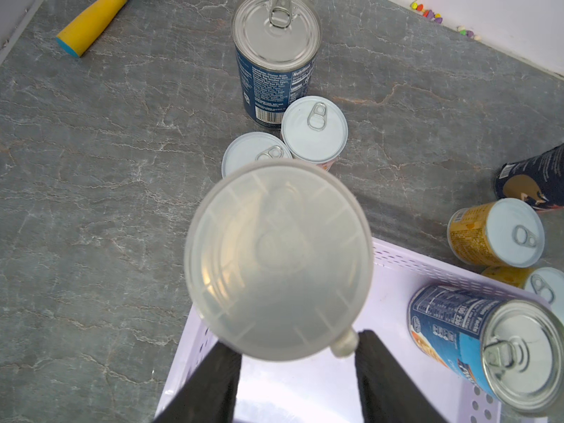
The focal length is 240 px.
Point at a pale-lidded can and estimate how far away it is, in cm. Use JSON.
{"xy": [501, 341], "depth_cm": 20.1}
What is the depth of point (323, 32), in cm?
35.9
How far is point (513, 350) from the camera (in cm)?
20.0
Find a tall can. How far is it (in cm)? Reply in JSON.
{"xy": [276, 27], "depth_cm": 22.6}
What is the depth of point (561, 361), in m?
0.201
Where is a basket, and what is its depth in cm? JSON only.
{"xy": [306, 390], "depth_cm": 27.7}
